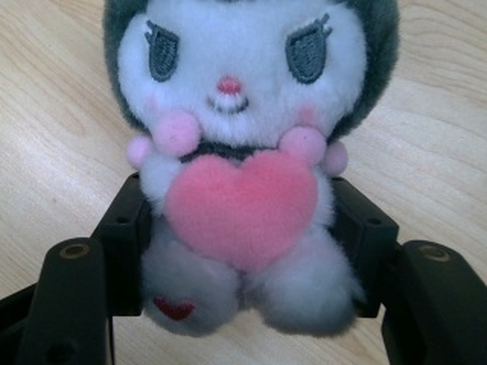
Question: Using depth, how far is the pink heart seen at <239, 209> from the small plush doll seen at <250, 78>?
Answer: 2.4 cm.

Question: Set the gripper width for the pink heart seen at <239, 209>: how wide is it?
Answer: 2.5 cm.

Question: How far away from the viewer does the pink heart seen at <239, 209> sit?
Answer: 5.7 cm.

